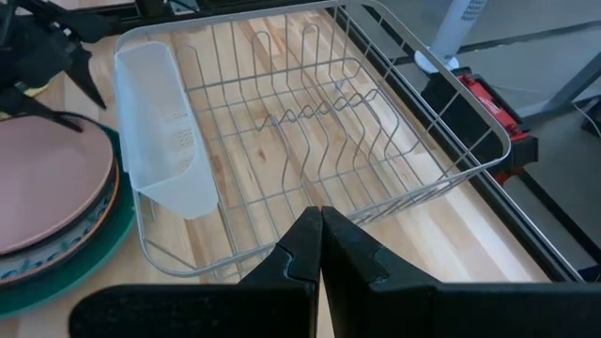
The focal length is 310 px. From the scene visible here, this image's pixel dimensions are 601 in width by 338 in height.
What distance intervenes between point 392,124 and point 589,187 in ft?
5.503

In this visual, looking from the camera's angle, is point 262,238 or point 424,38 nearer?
point 262,238

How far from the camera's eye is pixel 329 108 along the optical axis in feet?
1.723

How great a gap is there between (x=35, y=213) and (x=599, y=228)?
201.6cm

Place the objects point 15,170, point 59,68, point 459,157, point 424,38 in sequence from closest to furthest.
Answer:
point 59,68
point 15,170
point 459,157
point 424,38

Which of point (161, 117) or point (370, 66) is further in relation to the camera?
point (370, 66)

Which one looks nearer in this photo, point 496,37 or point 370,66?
point 370,66

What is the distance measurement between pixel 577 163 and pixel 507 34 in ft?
3.840

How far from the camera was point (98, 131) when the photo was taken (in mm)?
388

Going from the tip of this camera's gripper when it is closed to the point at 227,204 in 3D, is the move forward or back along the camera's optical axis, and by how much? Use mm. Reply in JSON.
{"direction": "forward", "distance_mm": 297}

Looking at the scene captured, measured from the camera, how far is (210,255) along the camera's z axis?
365 mm

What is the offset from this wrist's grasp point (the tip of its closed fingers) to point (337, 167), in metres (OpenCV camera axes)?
(0.046, -0.017, 0.347)

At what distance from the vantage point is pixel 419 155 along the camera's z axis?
48.1 centimetres

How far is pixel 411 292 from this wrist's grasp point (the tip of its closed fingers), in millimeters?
69

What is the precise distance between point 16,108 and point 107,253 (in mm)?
183

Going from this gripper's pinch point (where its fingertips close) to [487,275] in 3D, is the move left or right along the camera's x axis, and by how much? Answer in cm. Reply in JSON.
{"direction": "right", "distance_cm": 22.8}

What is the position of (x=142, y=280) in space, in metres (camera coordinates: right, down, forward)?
(-0.177, 0.129, 0.343)

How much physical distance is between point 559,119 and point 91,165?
2325 mm

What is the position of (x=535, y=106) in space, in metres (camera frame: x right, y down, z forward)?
(1.398, -0.353, 1.788)

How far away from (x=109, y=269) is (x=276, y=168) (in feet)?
0.783

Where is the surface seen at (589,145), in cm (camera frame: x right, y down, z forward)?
(162.9, -11.3, 169.9)

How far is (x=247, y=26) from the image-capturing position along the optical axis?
2.108 ft

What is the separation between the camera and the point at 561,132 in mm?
1747

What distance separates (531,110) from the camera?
5.778ft

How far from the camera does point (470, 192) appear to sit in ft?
1.487

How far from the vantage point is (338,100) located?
536 mm

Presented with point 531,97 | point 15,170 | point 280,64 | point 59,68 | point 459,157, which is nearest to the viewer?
point 59,68
